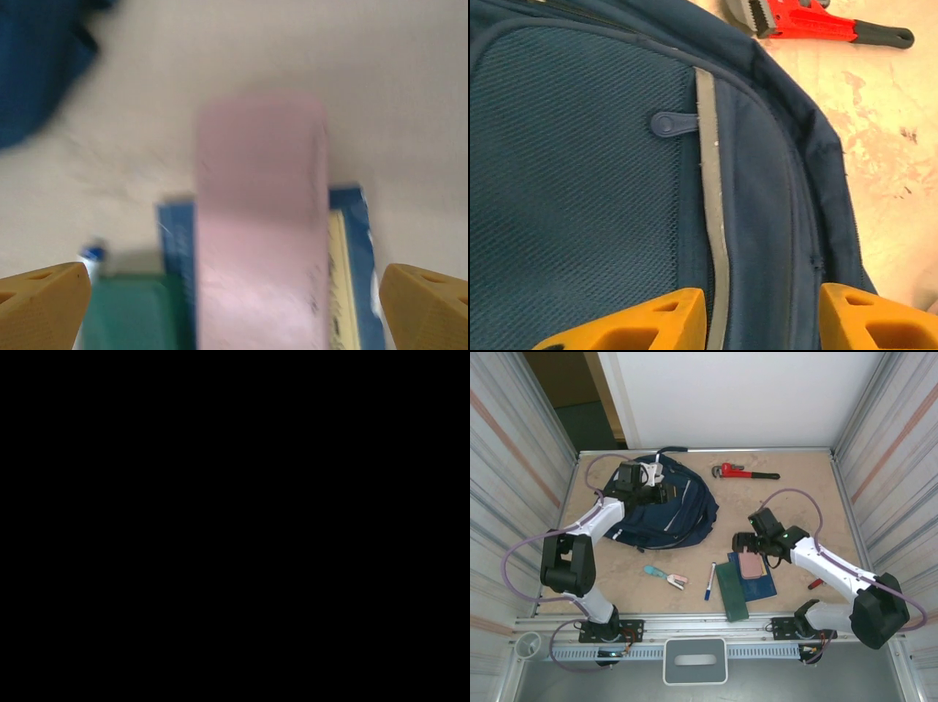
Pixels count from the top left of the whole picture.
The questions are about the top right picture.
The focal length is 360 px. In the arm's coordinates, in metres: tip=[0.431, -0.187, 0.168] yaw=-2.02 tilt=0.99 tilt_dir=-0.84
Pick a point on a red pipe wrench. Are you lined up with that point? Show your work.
Red pipe wrench: at (806, 17)
Going straight down, the gripper lands at: (668, 317)
Offset right in the image ~ 0.119 m
Offset up in the image ~ 0.281 m
Image right, in the arm's axes = (cos(yaw), sin(yaw)) = (cos(-2.02), sin(-2.02)) = (-0.434, -0.901)
Image up, in the arm's axes = (-sin(yaw), cos(yaw)) = (0.901, -0.434)
Move = offset right * image right + offset up * image up = 0.119 * (-0.434, -0.901) + 0.281 * (0.901, -0.434) = (0.202, -0.229) m
Target = tip + move = (0.431, -0.187) + (0.202, -0.229) = (0.633, -0.416) m
Length of the move = sqrt(0.202**2 + (-0.229)**2) = 0.305 m
Lined up (within 0.02 m)? 0.305 >= 0.02, so no
